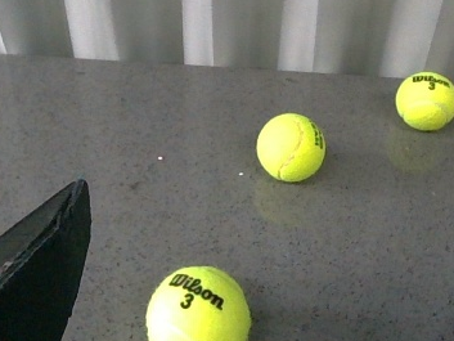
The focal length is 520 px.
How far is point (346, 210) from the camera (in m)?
0.485
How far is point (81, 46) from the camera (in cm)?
71.3
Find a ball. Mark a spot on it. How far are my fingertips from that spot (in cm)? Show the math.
Where the fingertips would meet: at (294, 203), depth ~ 10.2 cm
Ball: at (199, 319), depth ~ 31.3 cm
Ahead = object depth - fingertip depth = 31.3 - 10.2 = 21.1 cm
Right of the fingertips ~ -3.9 cm
Down from the fingertips ~ 11.6 cm
Straight-line distance = sqrt(ahead**2 + right**2 + down**2) = sqrt(21.1**2 + (-3.9)**2 + 11.6**2) = 24.4 cm
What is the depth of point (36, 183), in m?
0.494
